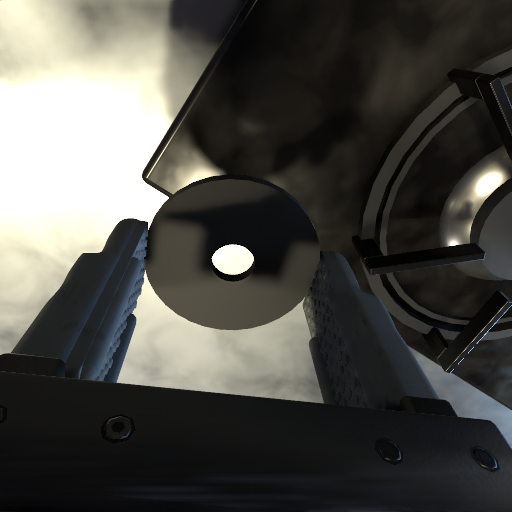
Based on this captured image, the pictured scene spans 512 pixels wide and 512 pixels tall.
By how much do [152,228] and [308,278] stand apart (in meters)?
0.063

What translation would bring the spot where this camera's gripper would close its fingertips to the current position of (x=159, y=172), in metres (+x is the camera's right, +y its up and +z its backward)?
(-0.046, 0.052, -0.066)

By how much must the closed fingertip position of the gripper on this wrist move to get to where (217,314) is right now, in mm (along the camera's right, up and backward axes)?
(-6, -20, -7)

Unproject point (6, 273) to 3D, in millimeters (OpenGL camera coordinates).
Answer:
(-172, -12, -263)

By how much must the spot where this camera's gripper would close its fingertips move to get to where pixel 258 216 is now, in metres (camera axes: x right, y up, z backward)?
(0.011, 0.018, 0.015)

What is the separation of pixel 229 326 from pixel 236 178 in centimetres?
6.6

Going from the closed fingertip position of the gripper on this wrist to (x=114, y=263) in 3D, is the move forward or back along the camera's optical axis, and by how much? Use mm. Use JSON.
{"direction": "back", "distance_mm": 43}

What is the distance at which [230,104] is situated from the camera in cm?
20.2

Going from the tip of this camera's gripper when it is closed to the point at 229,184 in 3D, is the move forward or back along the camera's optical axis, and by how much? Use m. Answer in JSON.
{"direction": "back", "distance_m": 0.022}

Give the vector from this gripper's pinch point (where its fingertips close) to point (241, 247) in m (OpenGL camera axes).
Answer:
(0.000, 0.010, -0.107)

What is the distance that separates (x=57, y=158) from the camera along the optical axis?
224 millimetres

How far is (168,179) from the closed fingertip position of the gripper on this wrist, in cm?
9.3

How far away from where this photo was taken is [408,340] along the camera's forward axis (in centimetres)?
29.6

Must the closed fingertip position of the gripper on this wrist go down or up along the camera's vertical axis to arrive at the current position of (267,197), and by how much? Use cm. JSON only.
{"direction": "up", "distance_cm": 2.5}

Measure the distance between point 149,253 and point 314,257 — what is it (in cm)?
6.3

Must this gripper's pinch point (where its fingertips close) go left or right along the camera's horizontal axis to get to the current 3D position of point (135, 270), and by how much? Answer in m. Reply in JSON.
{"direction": "left", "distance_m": 0.026}

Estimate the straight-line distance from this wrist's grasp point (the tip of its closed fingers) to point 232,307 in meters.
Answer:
0.018

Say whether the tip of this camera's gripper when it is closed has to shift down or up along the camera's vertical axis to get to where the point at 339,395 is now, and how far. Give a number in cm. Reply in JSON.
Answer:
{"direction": "down", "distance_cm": 3.7}

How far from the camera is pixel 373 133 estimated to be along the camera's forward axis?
21.3 centimetres

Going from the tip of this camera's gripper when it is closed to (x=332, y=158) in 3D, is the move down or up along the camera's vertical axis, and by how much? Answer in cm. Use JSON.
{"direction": "up", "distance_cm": 6.0}
